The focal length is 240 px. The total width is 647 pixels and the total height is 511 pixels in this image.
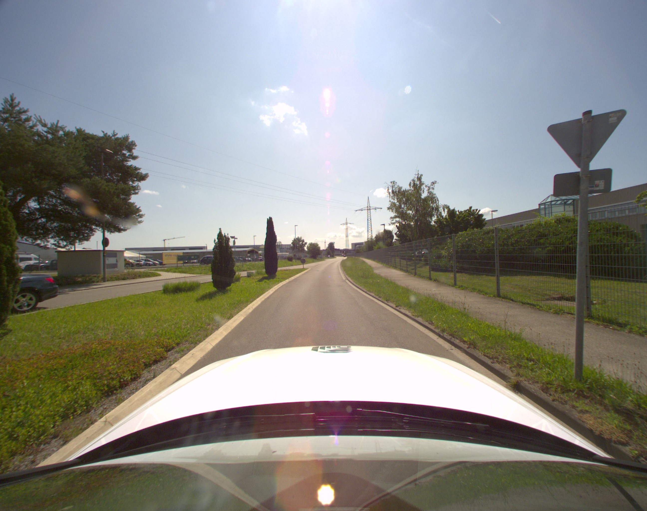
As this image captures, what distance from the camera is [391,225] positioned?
1054 inches

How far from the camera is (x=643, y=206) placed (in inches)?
494

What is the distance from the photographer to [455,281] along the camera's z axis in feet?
32.1

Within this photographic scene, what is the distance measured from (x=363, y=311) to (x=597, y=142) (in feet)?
16.8

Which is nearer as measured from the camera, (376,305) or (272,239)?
(376,305)

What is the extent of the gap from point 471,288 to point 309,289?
6550 millimetres

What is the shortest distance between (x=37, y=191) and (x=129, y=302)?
9.40m

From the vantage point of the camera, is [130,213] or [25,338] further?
[130,213]

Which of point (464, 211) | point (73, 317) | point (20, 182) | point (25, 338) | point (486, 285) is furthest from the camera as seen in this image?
point (464, 211)

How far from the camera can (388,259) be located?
27020mm

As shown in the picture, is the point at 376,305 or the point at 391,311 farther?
the point at 376,305

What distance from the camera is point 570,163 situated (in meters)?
2.48

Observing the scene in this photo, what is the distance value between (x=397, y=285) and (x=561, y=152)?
7862 millimetres

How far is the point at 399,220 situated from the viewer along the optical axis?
88.2ft

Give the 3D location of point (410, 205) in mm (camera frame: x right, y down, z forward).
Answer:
(8164, -4741, 23909)

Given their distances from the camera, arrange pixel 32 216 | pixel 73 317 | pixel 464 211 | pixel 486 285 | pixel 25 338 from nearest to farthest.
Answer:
pixel 25 338
pixel 73 317
pixel 486 285
pixel 32 216
pixel 464 211

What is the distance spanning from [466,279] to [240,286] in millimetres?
10751

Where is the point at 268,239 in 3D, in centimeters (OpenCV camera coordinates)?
(-423, -100, 1711)

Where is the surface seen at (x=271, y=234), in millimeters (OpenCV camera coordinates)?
(-4022, -1349, 17194)

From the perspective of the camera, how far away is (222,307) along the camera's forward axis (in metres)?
7.24

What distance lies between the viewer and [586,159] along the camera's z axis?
240 cm

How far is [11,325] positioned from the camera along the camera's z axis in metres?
3.75

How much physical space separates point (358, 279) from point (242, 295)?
6.49m
